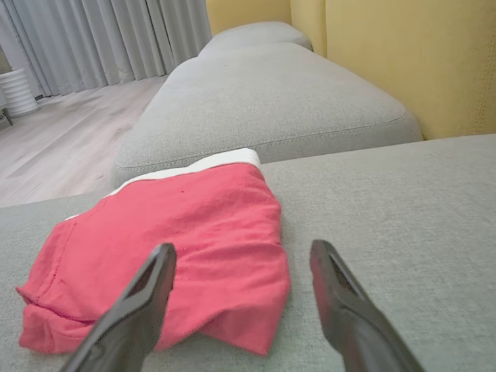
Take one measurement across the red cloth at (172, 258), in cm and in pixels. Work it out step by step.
Real size ≈ 16.4 cm
Opposite edges: (38, 257), (286, 259)
Size in pixels = √((286 − 38)² + (259 − 257)²) = 248 px
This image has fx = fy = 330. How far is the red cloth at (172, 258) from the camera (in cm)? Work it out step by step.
Distance = focal length × real size ÷ size in pixels = 330 × 16.4 ÷ 248 = 21.8 cm
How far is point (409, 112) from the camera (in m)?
0.57
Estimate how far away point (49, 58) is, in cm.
333.2
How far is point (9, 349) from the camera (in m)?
0.20
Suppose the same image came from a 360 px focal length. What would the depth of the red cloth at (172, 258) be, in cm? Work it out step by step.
Distance = focal length × real size ÷ size in pixels = 360 × 16.4 ÷ 248 = 23.8 cm
